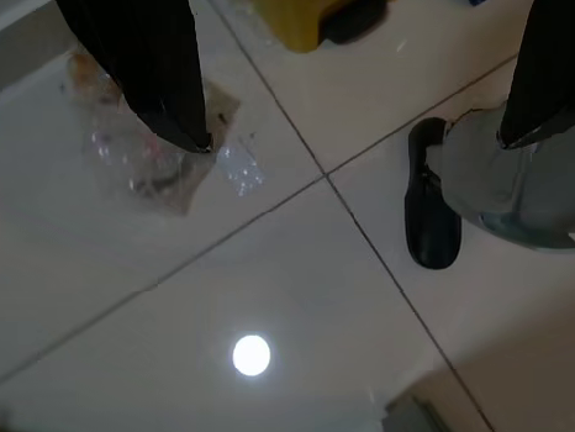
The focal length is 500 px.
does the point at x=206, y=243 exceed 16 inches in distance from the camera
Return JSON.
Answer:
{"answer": true}
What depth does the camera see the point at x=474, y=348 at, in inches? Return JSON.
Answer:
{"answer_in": 25.0}
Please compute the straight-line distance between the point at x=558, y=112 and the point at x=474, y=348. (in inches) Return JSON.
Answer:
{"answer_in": 24.1}
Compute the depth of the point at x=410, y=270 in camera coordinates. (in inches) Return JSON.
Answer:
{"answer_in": 25.4}
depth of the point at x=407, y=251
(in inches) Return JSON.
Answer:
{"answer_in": 25.5}
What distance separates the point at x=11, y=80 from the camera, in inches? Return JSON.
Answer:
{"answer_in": 26.1}
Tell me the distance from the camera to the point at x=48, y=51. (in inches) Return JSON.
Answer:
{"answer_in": 25.8}
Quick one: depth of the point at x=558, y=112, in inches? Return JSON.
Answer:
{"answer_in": 3.4}
